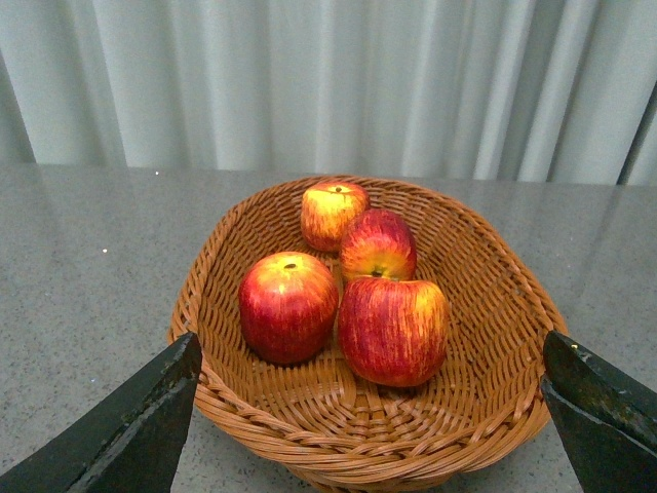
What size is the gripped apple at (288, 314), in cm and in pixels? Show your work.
Real size ≈ 7.4 cm
Opposite edges: (288, 252), (288, 363)
Apparent size = 363 - 252 = 111 px
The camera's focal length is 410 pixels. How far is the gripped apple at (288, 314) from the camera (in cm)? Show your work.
Depth = focal length · real size / apparent size = 410 · 7.4 / 111 = 27.3 cm
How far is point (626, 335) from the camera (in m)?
0.339
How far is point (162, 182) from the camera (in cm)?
61.9
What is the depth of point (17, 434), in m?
0.243
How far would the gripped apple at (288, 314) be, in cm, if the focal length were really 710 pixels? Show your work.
Depth = focal length · real size / apparent size = 710 · 7.4 / 111 = 47.3 cm
